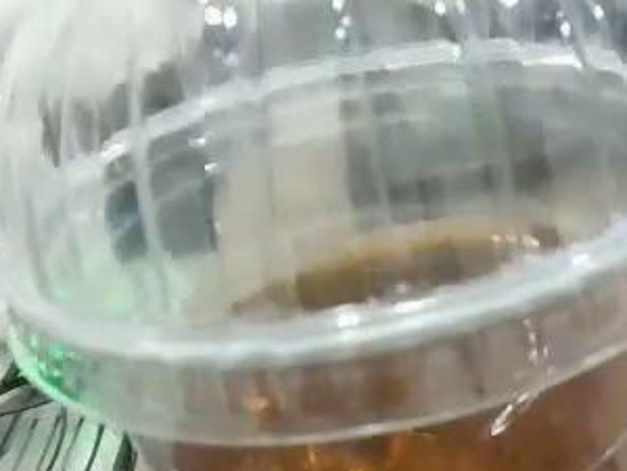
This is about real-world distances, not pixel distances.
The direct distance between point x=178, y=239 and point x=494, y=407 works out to 4cm.
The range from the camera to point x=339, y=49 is 7cm.
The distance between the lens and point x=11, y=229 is 8cm.
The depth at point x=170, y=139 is 8cm.
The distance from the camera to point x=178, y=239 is 8cm.
